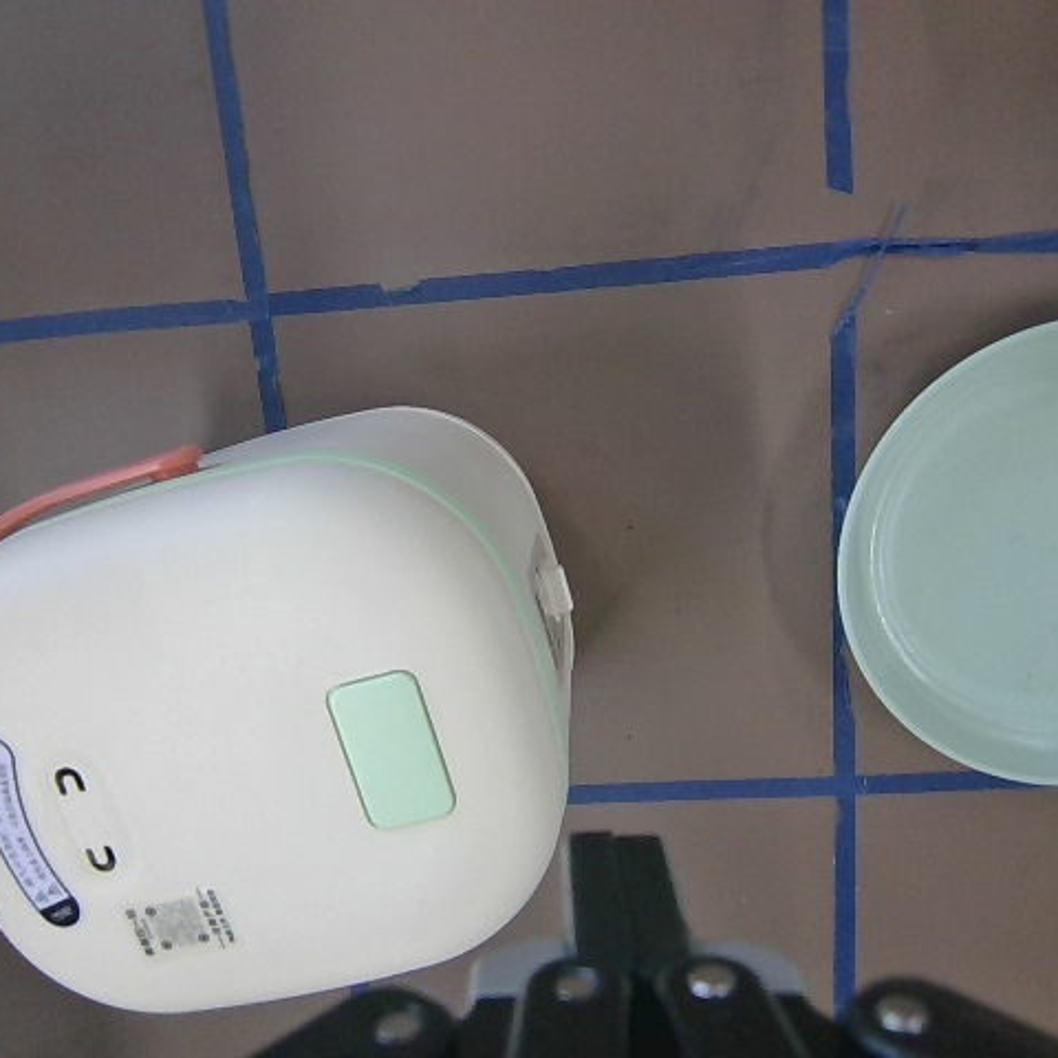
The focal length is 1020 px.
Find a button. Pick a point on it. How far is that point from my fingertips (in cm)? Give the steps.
Where the fingertips would meet: at (615, 905), depth ≈ 16.0 cm
Button: at (380, 710), depth ≈ 27.7 cm
Forward = object depth − fingertip depth = 27.7 − 16.0 = 11.7 cm
Right of the fingertips ≈ -5.6 cm
Down from the fingertips ≈ -0.9 cm
Straight-line distance = √(forward² + right² + down²) = √(11.7² + (-5.6)² + (-0.9)²) = 13.0 cm
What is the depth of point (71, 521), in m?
0.29
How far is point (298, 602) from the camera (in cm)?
27.1
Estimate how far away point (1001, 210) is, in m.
0.40
